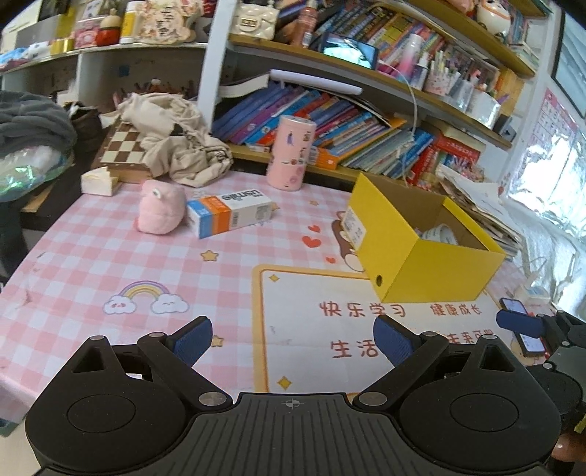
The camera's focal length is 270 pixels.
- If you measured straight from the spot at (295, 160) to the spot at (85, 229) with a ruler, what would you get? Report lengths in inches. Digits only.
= 17.4
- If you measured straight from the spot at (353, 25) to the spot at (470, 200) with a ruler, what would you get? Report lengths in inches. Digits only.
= 21.6
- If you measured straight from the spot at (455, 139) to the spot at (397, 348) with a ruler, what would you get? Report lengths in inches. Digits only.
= 34.8
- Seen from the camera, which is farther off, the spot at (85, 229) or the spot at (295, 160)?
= spot at (295, 160)
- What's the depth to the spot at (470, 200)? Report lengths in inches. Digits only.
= 23.2
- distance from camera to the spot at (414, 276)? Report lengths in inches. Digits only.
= 14.4
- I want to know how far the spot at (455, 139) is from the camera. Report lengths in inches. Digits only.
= 28.8
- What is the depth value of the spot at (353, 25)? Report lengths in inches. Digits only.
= 20.2
